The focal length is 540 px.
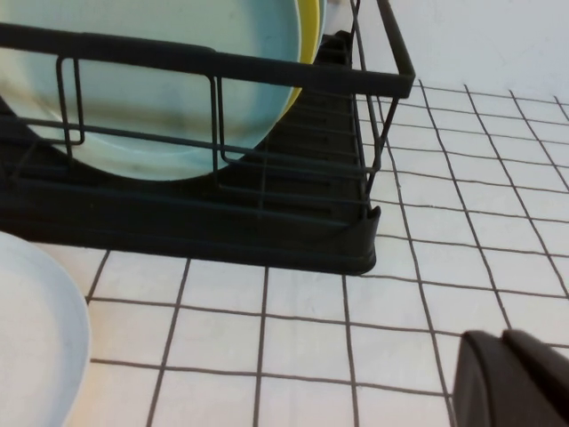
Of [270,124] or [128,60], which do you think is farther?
[270,124]

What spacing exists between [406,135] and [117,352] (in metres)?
0.349

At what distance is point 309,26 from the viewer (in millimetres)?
340

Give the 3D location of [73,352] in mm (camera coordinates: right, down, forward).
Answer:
(-110, 72, 293)

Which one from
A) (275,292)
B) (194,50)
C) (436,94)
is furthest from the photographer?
(436,94)

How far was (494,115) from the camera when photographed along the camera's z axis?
581 mm

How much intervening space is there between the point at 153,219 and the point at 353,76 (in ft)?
0.560

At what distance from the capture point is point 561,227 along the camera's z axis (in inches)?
17.55

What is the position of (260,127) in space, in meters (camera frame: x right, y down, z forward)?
(-0.012, -0.065, 0.376)

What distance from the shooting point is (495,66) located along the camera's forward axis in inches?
24.53

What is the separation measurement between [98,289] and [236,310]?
0.087 metres

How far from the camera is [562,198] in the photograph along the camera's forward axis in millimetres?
479

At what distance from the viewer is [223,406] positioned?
11.39 inches

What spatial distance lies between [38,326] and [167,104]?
0.167 metres

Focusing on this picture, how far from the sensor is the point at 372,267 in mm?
380

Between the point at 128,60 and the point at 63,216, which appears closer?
the point at 128,60

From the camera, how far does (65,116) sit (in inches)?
13.90

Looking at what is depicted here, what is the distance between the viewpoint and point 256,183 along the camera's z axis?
412 mm

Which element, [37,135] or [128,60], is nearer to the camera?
[128,60]

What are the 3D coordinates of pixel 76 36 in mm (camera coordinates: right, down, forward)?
(-98, -89, 264)

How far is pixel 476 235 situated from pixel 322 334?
16.8cm

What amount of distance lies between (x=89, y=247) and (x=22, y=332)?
0.242 feet

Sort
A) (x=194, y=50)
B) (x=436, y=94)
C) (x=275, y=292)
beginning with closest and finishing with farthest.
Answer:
(x=194, y=50) → (x=275, y=292) → (x=436, y=94)
